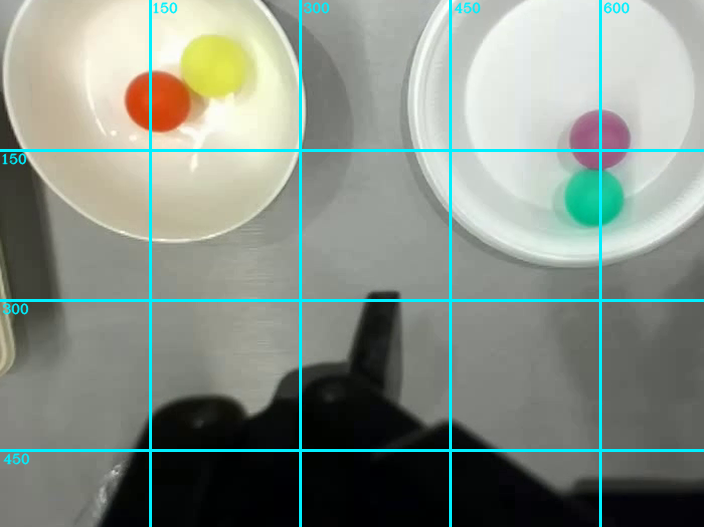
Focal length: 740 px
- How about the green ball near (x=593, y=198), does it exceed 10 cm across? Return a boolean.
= False
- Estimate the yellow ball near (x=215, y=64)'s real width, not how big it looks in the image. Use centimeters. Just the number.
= 4.4
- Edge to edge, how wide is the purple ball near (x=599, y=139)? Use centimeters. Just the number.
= 3.9
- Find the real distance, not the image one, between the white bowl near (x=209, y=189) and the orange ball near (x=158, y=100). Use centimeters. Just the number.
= 6.7
